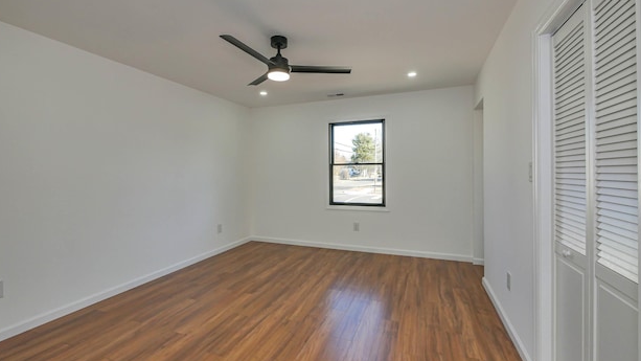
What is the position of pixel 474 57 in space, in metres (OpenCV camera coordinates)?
(1.61, -1.29, 2.94)

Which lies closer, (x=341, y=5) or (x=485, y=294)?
(x=341, y=5)

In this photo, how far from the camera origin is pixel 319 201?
4878mm

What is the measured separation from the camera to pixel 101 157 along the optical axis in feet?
9.49

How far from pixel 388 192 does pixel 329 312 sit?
7.49ft

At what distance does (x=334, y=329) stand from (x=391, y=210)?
2.42 m

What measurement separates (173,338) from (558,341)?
259cm

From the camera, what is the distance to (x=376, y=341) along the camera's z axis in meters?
2.17

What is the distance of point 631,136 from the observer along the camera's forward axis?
1.02m

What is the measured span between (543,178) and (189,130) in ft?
13.0

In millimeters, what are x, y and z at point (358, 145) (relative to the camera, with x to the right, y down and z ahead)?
(627, -574, 4686)

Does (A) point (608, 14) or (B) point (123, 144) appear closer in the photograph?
(A) point (608, 14)

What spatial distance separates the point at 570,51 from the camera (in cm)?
145

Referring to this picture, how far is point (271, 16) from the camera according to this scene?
7.05 feet

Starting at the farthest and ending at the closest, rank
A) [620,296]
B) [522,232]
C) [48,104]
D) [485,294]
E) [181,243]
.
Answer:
[181,243] > [485,294] > [48,104] > [522,232] > [620,296]

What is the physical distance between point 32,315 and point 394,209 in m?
4.17

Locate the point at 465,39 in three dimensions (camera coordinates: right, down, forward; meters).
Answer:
(1.31, -1.27, 2.54)

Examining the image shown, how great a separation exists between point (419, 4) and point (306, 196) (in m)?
3.46

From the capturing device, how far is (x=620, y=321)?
109 centimetres

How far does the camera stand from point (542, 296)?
1675mm

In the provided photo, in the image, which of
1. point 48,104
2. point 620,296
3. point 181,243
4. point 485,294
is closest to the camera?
point 620,296

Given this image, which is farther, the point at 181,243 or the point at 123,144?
the point at 181,243

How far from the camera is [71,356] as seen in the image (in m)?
2.00
